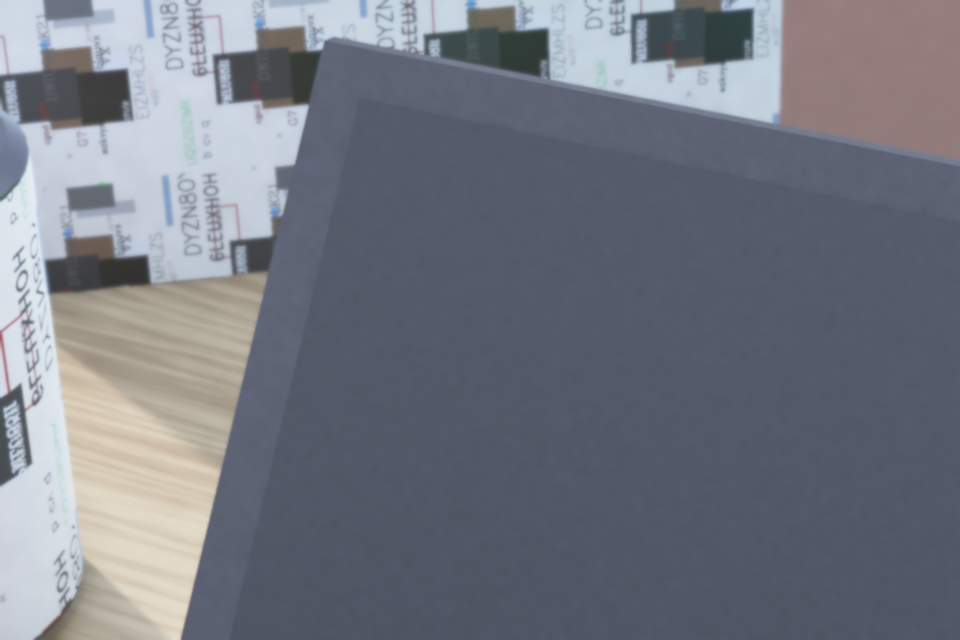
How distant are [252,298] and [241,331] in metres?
0.016

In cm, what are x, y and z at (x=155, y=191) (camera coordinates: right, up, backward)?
(-8.2, 3.3, -71.6)

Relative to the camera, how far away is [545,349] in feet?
1.423

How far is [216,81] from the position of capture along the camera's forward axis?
0.704m

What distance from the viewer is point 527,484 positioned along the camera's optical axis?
433 millimetres

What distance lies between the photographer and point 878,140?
112.0 centimetres

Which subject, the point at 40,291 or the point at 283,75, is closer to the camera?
the point at 40,291

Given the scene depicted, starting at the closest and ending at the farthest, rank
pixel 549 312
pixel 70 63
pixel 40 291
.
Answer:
pixel 549 312 < pixel 40 291 < pixel 70 63

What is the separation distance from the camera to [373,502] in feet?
1.453

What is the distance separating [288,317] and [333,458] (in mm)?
24

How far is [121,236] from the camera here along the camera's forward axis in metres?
0.721

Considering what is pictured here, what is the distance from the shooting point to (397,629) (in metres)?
0.439

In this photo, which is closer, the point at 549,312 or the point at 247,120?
the point at 549,312

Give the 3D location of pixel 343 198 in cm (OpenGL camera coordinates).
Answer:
(-2.2, 1.9, -45.0)

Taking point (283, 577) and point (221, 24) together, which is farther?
point (221, 24)

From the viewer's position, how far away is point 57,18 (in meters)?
0.689

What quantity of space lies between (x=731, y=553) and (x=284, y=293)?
0.086 metres

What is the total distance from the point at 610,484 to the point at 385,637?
4.4cm

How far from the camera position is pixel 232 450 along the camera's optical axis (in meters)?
0.455

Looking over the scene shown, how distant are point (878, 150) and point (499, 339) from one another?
0.066 metres

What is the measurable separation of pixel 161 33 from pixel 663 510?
0.308 m

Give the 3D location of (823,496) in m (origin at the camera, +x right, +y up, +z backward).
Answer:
(0.050, -0.026, -0.413)

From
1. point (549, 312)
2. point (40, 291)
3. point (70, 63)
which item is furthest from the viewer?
point (70, 63)
